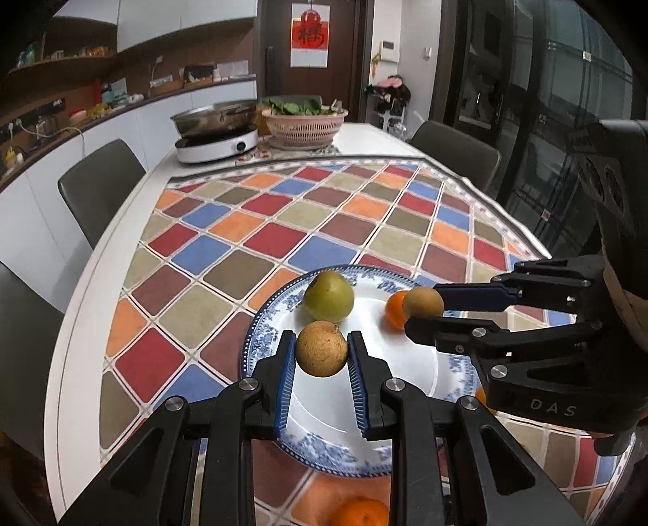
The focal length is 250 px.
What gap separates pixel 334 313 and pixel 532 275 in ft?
0.540

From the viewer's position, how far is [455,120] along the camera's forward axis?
1455 millimetres

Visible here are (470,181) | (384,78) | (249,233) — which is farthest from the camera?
(384,78)

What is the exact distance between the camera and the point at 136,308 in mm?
246

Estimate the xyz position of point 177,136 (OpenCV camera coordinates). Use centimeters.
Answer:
(-103.6, -99.7, 137.4)

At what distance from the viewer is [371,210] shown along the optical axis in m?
0.411

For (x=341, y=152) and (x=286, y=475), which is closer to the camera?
(x=286, y=475)

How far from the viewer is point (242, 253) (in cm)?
32.2

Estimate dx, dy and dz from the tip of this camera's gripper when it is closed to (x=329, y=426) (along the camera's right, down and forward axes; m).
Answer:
(0.007, 0.086, 0.042)

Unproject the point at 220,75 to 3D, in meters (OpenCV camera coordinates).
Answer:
(-0.759, -1.515, 1.314)

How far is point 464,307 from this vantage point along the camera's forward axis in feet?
0.453

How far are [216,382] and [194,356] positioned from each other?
0.038 m

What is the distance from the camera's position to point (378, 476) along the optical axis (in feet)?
0.444

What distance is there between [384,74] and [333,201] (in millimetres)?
2146

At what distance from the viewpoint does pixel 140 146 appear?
1.215m

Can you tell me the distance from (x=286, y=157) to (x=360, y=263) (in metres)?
0.431

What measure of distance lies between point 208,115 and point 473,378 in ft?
2.365

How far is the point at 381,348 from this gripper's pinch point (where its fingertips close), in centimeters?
11.9

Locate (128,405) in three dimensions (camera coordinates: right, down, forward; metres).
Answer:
(-0.188, 0.128, 0.164)

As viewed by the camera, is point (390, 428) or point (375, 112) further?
point (375, 112)

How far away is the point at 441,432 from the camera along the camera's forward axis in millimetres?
60

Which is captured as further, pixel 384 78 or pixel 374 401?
pixel 384 78

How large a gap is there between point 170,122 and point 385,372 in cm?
196.5

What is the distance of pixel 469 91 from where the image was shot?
5.426 feet

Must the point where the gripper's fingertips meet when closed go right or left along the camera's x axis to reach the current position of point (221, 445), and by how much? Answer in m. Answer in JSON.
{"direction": "left", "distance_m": 0.026}

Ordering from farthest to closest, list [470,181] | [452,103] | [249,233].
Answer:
[452,103] > [470,181] > [249,233]

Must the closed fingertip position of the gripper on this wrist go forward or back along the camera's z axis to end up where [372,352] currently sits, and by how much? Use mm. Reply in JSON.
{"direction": "forward", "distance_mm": 94}
